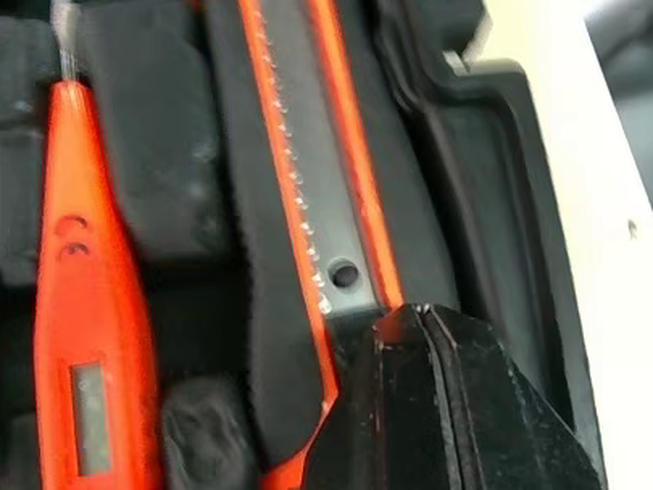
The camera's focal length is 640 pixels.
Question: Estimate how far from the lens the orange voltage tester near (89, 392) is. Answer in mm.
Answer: Approximately 95 mm.

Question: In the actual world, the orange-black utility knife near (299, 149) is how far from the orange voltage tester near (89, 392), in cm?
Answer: Approximately 5.0 cm.

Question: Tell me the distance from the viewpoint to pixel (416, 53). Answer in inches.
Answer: Approximately 4.4 in.

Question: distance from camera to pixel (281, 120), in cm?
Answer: Approximately 10.9 cm.

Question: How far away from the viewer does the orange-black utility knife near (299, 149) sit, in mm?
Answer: Approximately 108 mm.

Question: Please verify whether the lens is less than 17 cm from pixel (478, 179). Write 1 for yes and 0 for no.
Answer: 1

